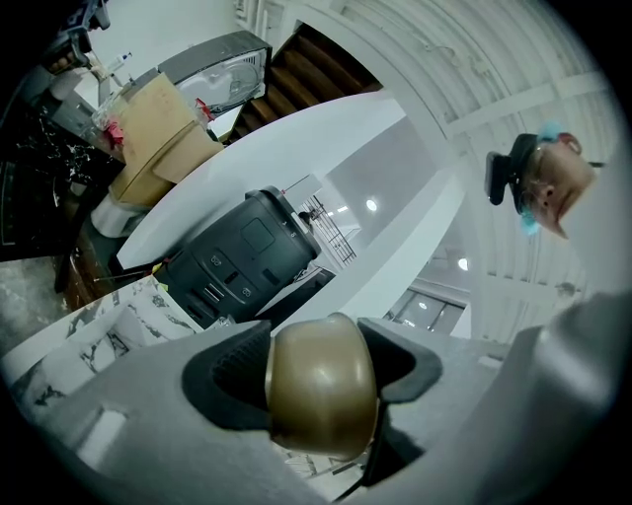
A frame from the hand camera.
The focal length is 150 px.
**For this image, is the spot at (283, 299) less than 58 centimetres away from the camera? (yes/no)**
No.

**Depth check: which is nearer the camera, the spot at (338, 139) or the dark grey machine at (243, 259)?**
The dark grey machine at (243, 259).

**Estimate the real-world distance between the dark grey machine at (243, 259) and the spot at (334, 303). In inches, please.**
19.5 inches.

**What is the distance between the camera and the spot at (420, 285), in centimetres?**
574.3 centimetres.

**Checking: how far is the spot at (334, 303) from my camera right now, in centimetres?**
60.3 centimetres.

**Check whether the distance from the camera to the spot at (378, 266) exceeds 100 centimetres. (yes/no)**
No.

